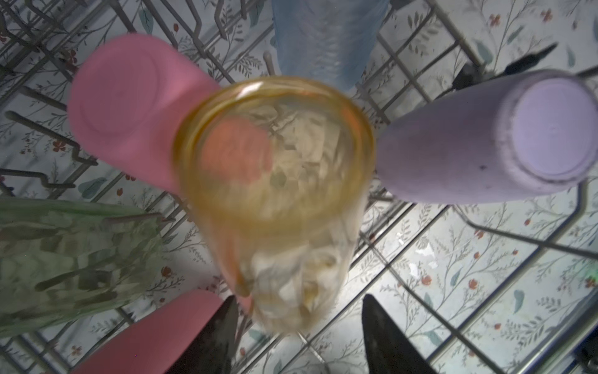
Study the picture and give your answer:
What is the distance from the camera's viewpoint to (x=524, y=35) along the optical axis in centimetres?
24.4

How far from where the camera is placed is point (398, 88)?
0.786 feet

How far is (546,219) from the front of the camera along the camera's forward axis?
0.25 metres

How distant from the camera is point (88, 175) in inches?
9.05

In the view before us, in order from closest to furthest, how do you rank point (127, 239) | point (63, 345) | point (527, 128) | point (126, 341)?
point (527, 128) < point (126, 341) < point (127, 239) < point (63, 345)

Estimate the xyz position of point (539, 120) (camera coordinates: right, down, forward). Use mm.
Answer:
(107, -28, 93)

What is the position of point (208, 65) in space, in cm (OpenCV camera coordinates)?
(-10.0, -12.6, 23.2)

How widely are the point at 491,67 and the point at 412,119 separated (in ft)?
0.59

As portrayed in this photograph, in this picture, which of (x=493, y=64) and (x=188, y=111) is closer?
(x=188, y=111)

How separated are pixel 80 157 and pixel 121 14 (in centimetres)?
15.3

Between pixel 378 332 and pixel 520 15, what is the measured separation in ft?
1.21

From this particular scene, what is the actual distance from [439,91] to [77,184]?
41.9 centimetres

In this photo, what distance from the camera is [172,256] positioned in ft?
0.77

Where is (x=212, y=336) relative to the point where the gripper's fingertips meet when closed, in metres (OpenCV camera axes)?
(-0.028, -0.005, -0.025)

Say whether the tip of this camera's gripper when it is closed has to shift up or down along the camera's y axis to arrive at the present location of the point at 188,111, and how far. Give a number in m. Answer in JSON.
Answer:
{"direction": "up", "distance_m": 0.084}

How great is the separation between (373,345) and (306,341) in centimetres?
20.3

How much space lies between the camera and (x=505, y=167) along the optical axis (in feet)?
0.31

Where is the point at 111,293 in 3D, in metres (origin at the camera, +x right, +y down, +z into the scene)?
(-0.137, 0.072, 0.153)

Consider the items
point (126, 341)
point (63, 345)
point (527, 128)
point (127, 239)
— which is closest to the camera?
point (527, 128)

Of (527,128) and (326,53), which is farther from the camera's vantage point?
(326,53)

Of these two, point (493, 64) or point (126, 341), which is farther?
point (493, 64)

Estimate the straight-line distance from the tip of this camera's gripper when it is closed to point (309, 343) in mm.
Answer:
190

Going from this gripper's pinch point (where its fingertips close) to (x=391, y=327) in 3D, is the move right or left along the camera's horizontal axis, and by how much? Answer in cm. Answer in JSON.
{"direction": "right", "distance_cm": 3.3}

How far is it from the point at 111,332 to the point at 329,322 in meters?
0.24

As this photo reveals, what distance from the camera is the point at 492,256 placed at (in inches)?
9.77

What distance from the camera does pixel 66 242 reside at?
0.407ft

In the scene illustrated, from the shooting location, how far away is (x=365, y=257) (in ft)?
0.80
